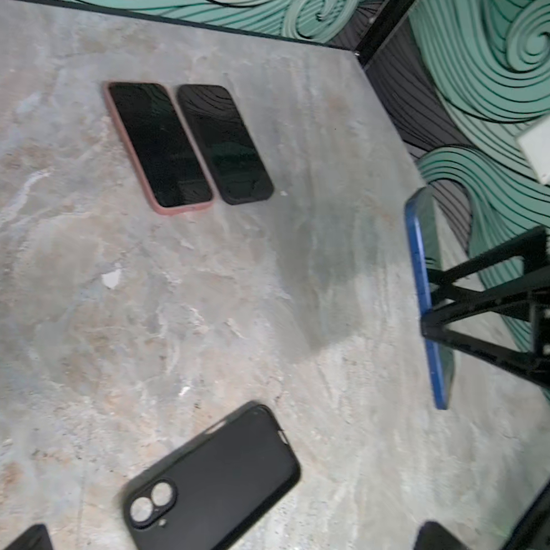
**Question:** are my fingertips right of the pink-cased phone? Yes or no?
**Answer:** yes

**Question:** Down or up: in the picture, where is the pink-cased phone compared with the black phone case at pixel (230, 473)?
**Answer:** up

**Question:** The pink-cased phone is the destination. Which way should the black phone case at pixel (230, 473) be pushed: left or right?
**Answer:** left

